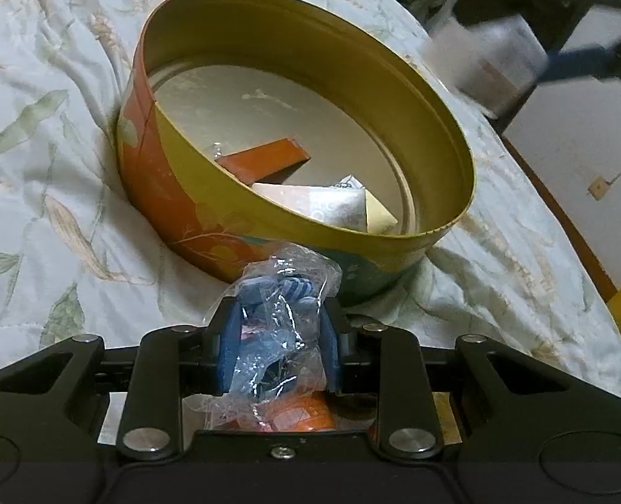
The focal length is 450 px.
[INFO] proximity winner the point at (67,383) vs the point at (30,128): the point at (67,383)
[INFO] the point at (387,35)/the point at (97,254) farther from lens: the point at (387,35)
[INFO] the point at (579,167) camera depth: 1.920 m
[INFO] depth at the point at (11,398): 0.063 m
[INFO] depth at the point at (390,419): 0.069 m
